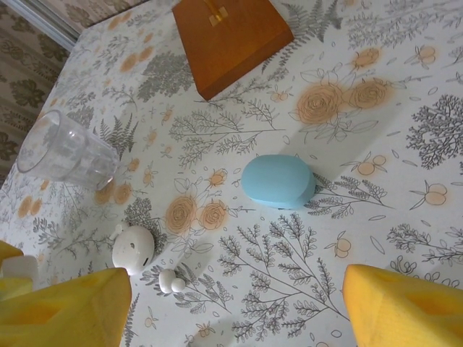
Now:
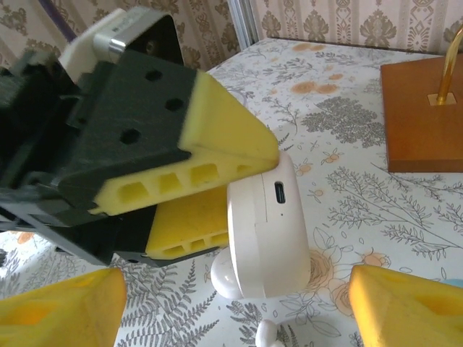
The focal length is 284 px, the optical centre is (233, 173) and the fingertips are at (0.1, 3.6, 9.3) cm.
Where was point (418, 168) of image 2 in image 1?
[222, 85]
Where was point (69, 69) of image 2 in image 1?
out of view
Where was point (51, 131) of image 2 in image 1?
out of view
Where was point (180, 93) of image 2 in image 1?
out of view
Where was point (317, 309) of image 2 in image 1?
[194, 239]
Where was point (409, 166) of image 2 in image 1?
[216, 87]
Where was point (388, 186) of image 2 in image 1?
[210, 112]
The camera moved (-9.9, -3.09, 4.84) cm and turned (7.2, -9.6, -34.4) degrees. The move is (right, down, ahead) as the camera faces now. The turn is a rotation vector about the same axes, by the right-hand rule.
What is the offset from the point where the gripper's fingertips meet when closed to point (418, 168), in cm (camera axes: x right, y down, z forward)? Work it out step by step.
In image 1: (222, 85)
Lens distortion: small
Corrected for the turn = (222, 85) rotated by (-7.2, 9.6, 34.4) degrees = (308, 142)
Parallax in x = 308 - 418 = -110 px
Pixels from centre = 308 - 233 = 75 px
Depth = (focal length * move right - pixels from centre * move ahead) / parallax = (284 * (-9.9) - 75 * 4.84) / (-110) = (-2811.6 - 363) / (-110) = -3174.6 / (-110) = 28.9 cm
Right of the camera: about 19.1 cm
Down from the camera: about -0.5 cm
Offset = (right, down, depth) - fingertips = (19.1, -0.5, 28.9) - (0.1, 3.6, 9.3) = (19.0, -4.1, 19.6) cm
Between the fingers? no
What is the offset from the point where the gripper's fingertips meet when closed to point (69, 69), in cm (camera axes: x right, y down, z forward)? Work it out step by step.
In image 1: out of view, so can't triangulate
Estimated depth: about 13.2 cm
Right of the camera: about -7.8 cm
Down from the camera: about -4.9 cm
Offset = (right, down, depth) - fingertips = (-7.8, -4.9, 13.2) - (0.1, 3.6, 9.3) = (-7.9, -8.5, 3.9) cm
Between the fingers? no
